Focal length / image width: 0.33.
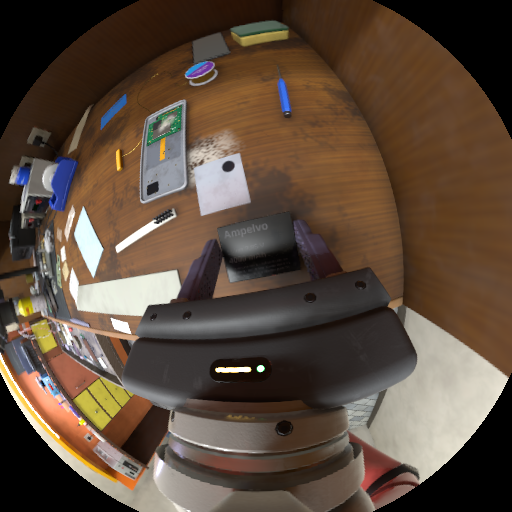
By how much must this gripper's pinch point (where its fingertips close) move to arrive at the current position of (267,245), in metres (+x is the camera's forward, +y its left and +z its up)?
(0.001, -0.010, -0.006)

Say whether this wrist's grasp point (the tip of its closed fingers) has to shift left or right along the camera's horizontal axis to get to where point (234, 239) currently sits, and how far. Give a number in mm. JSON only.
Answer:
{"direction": "left", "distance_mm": 20}

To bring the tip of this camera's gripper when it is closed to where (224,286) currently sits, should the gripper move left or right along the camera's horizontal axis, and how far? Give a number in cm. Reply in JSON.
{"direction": "left", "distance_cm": 3.5}

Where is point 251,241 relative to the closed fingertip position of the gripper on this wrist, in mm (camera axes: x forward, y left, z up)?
(2, 4, -2)

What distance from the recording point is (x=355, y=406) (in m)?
0.982

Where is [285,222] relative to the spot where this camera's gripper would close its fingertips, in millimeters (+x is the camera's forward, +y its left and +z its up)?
(-4, -26, 14)

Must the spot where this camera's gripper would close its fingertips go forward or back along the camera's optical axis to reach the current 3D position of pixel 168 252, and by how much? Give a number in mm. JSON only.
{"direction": "forward", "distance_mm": 33}

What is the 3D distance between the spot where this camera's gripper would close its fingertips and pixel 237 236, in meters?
0.018

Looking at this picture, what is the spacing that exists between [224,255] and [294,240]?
66 mm

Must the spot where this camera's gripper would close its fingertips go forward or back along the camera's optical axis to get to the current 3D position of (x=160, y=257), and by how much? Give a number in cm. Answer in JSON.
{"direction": "forward", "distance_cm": 3.6}

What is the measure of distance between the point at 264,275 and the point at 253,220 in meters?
0.051

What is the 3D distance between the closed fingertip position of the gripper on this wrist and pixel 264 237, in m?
0.007

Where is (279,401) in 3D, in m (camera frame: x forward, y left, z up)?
(0.032, -0.006, -0.037)

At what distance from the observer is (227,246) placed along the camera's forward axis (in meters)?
0.157

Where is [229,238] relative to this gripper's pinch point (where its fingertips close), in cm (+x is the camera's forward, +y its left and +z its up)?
(0.4, 2.5, 0.1)

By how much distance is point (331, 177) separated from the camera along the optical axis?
0.155 m

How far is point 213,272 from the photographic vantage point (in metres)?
0.129

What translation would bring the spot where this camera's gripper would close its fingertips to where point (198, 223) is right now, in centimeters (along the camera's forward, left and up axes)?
(2.5, 6.4, 2.0)

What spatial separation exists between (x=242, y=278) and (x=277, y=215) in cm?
6.7

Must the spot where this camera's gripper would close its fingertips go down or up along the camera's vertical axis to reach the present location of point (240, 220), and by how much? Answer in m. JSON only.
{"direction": "up", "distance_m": 0.021}
